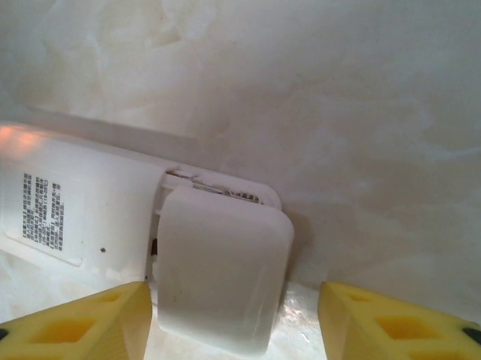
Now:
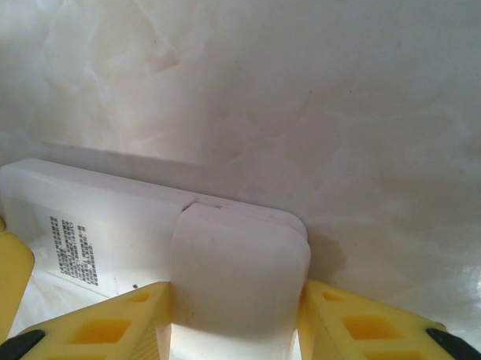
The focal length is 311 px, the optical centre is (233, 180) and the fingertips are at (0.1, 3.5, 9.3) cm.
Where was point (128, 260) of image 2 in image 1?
[100, 221]
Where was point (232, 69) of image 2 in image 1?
[230, 49]
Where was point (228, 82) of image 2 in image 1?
[224, 61]
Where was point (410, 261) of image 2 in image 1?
[373, 238]
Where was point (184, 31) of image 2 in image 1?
[191, 11]
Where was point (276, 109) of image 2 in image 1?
[265, 89]
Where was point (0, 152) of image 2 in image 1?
out of view
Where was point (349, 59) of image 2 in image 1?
[334, 50]
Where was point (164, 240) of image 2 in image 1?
[142, 199]
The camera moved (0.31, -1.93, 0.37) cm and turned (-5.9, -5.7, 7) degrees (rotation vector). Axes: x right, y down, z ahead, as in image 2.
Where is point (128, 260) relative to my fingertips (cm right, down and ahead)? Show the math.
In image 1: (100, 221)
Lens distortion: small
With the camera's turn undone = (100, 221) rotated by (5.9, 5.7, -7) degrees = (140, 201)
Shift in y = 201 − 260 = -59 px
Pixels from centre = 201 − 180 = 21 px
Depth = (focal length × move down − pixels from centre × move ahead) ÷ shift = (311 × (-1.93) − 21 × 0.37) ÷ (-59) = (-600.23 − 7.77) ÷ (-59) = -608 ÷ (-59) = 10.3 cm
Right of the camera = (x − centre x) × depth ÷ focal length = (128 − 233) × 10.3 ÷ 311 = -3.5 cm
Down from the camera = (y − centre y) × depth ÷ focal length = (260 − 180) × 10.3 ÷ 311 = 2.6 cm
From the fingertips = (right, down, depth) − fingertips = (-3.5, 2.6, 10.3) − (0.1, 3.5, 9.3) = (-3.6, -0.9, 1.0) cm
Would the fingertips close on that exact spot? maybe
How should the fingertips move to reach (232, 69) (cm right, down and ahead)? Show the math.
In image 1: (230, 49)
Lens distortion: small
With the camera's turn undone = (230, 49) rotated by (5.9, 5.7, -7) degrees = (243, 9)
Shift in y = 9 − 69 = -60 px
Pixels from centre = 9 − 180 = -171 px
Depth = (focal length × move down − pixels from centre × move ahead) ÷ shift = (311 × (-1.93) − (-171) × 0.37) ÷ (-60) = (-600.23 − (-63.27)) ÷ (-60) = -536.96 ÷ (-60) = 8.9 cm
Right of the camera = (x − centre x) × depth ÷ focal length = (232 − 233) × 8.9 ÷ 311 = 0.0 cm
Down from the camera = (y − centre y) × depth ÷ focal length = (69 − 180) × 8.9 ÷ 311 = -3.2 cm
From the fingertips = (right, down, depth) − fingertips = (0.0, -3.2, 8.9) − (0.1, 3.5, 9.3) = (-0.1, -6.7, -0.4) cm
Would the fingertips close on that exact spot? no
